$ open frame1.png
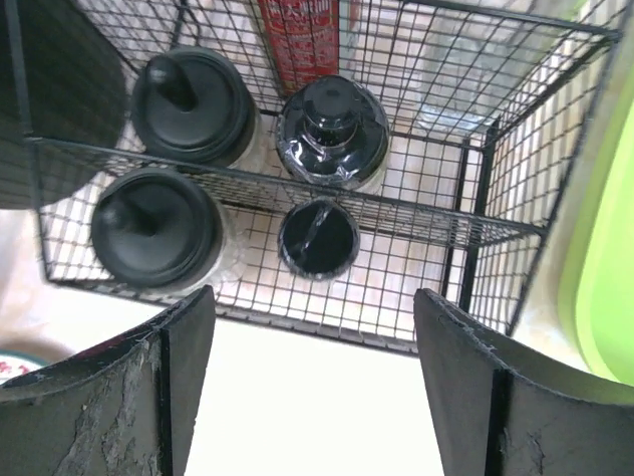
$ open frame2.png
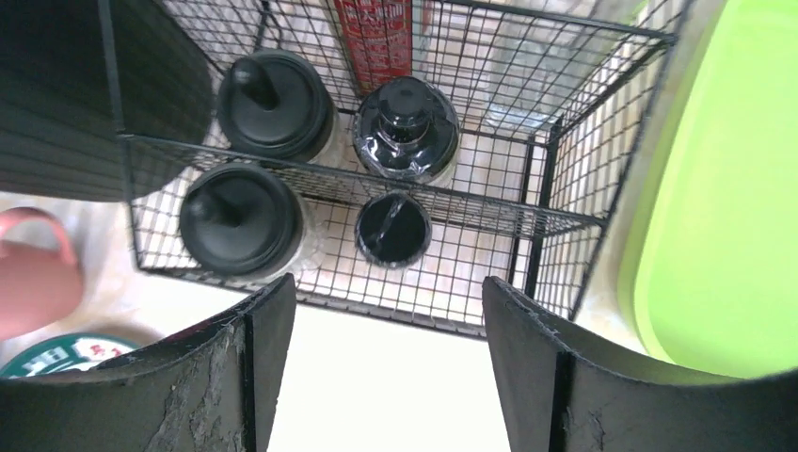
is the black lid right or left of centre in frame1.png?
left
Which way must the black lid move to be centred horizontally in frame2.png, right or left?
right
